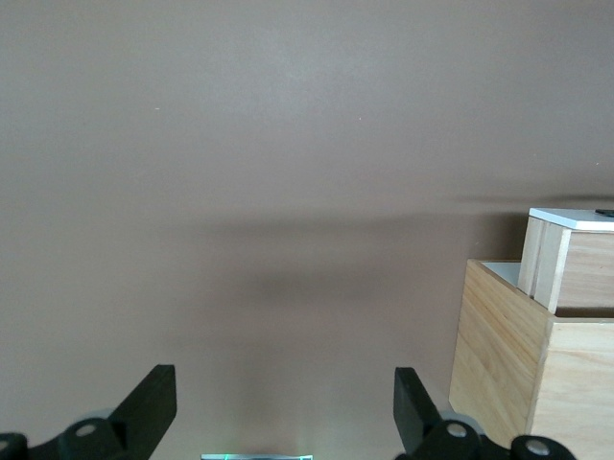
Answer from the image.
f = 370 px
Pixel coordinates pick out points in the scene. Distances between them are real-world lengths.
[INFO] straight-line distance point (84, 379) to point (183, 235): 11.9 inches.
[INFO] point (334, 121) distance from viewpoint: 20.0 inches.
[INFO] estimated depth of point (146, 347): 23.1 inches.
[INFO] point (84, 379) depth: 23.6 inches.
[INFO] dist point (146, 347) to point (334, 121): 17.8 inches.
[INFO] depth of point (259, 239): 21.5 inches.
[INFO] point (183, 235) distance from viewpoint: 21.4 inches.
